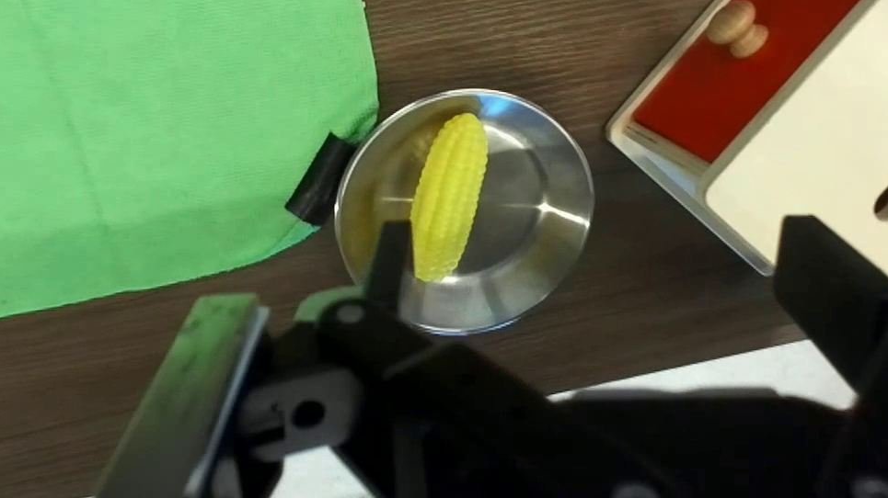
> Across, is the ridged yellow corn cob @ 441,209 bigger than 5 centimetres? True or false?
false
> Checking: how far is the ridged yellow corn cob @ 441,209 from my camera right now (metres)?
0.328
